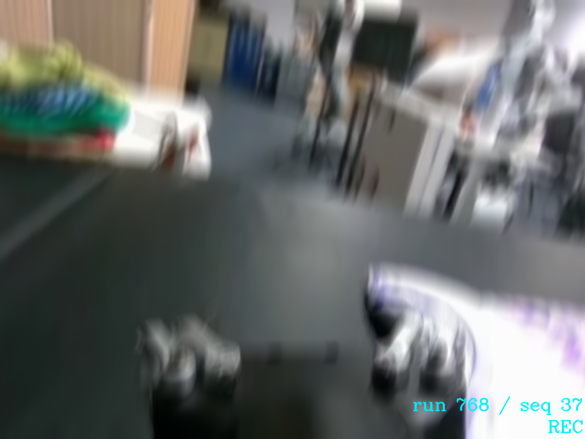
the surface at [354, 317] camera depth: 41.8 centimeters.
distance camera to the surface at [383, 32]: 221.3 centimeters.
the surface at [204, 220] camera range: 53.0 centimeters.
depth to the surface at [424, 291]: 44.2 centimeters.
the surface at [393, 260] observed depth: 54.6 centimeters.
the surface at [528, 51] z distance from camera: 251.6 centimeters.
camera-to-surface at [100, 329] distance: 32.6 centimeters.
